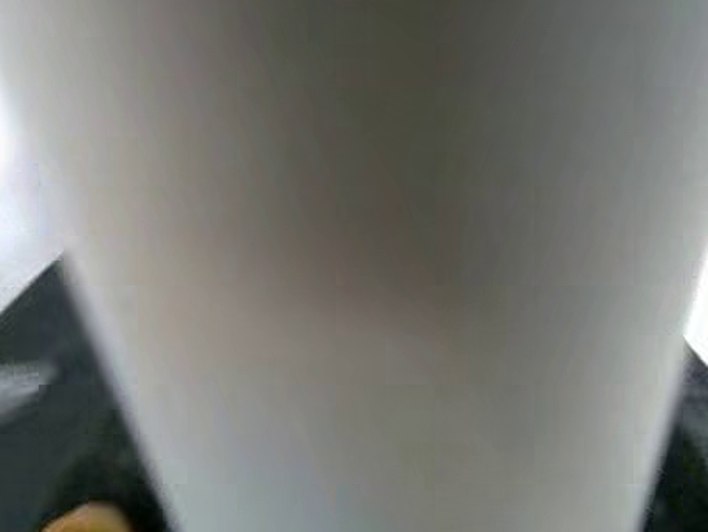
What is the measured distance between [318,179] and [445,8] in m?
0.014

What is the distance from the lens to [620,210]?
4.7 cm

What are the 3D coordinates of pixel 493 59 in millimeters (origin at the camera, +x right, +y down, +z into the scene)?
(9, -13, 39)

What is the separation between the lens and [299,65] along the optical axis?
3.9 cm

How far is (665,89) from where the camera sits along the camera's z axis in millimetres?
43

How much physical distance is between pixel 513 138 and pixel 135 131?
2.6cm

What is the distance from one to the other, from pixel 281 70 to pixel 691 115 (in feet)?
0.096

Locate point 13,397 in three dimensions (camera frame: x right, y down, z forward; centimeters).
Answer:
(-18.8, 7.2, 33.9)

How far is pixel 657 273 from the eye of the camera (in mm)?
52

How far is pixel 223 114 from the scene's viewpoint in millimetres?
41

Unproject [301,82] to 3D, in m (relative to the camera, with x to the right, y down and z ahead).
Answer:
(-0.003, -0.012, 0.040)

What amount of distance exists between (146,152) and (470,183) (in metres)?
0.023

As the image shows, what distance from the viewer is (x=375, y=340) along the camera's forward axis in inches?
1.97

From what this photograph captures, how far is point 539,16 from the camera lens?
3.8 centimetres

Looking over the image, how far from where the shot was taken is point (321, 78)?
4.0cm

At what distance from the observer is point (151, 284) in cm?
5.0

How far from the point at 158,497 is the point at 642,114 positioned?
0.179 feet
